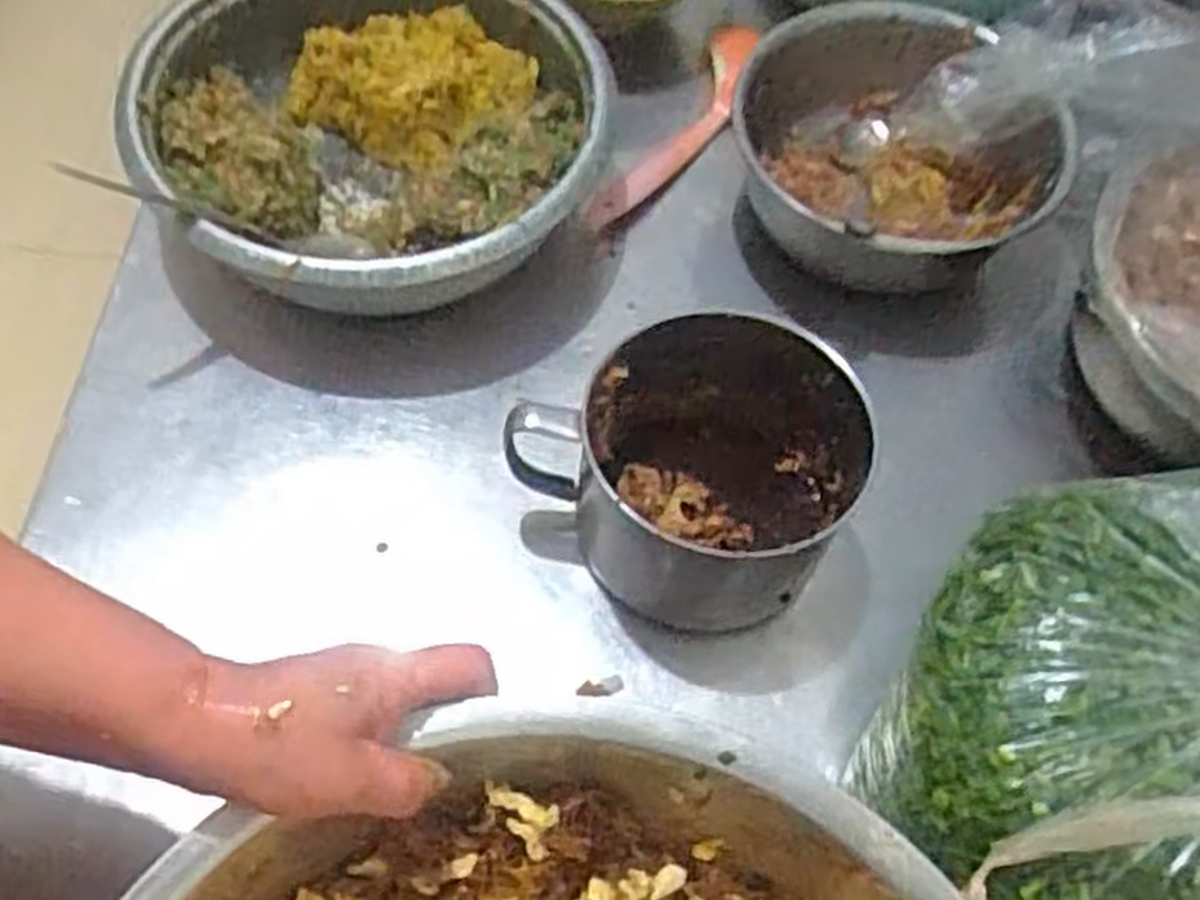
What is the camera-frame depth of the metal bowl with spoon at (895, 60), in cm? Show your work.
Edges: (737, 147), (1076, 147)
Actual size parallel to the image plane: about 21.8 cm
Apparent size = 1076 - 737 = 339 px
Focal length: about 1030 px
Depth = focal length * actual size / apparent size = 1030 * 21.8 / 339 = 66.2 cm
